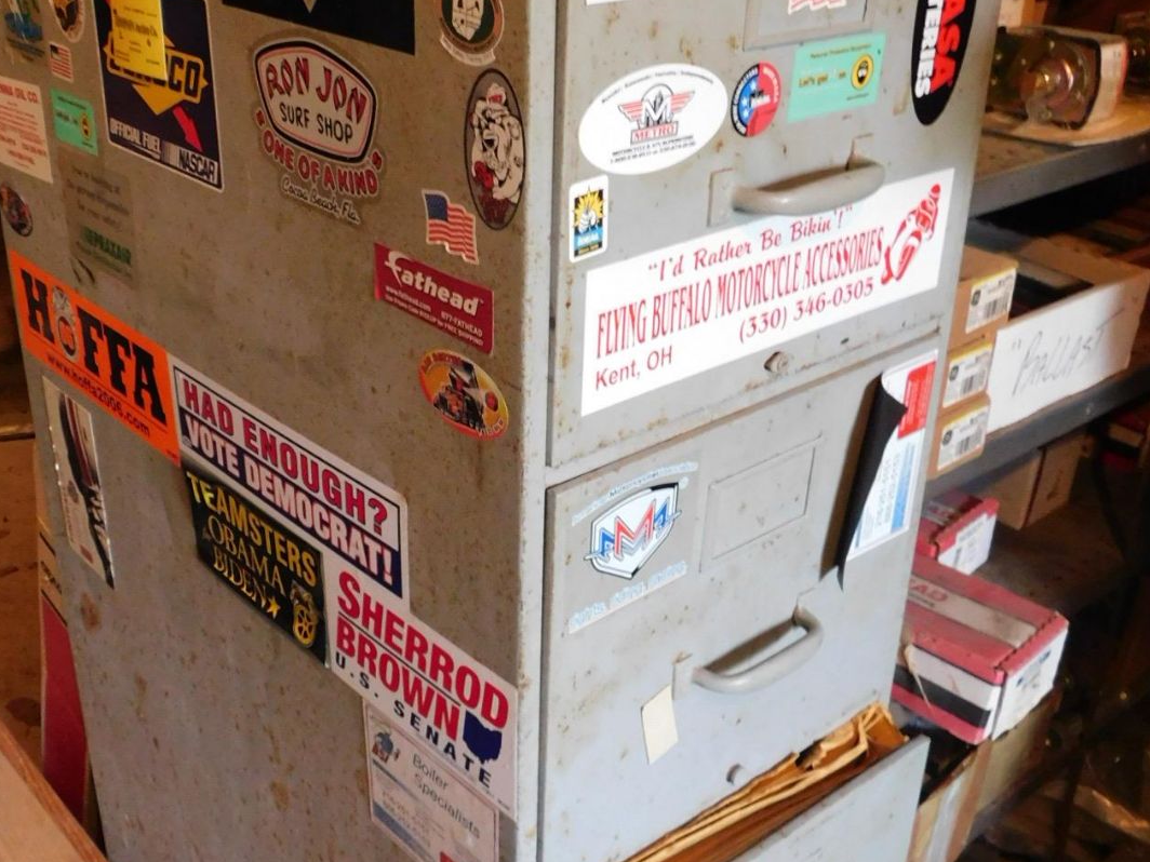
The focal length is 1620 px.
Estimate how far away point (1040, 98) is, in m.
1.593
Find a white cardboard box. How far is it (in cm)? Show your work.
Pixel: (1065, 332)
Opposite edges: (992, 431), (1119, 260)
Apparent size = √((1119 - 992)² + (431 - 260)²) = 213 px
Real size ≈ 22.2 cm
Depth = focal length · real size / apparent size = 1620 · 22.2 / 213 = 168.8 cm
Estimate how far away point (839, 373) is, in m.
1.170
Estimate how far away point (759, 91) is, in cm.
99.3
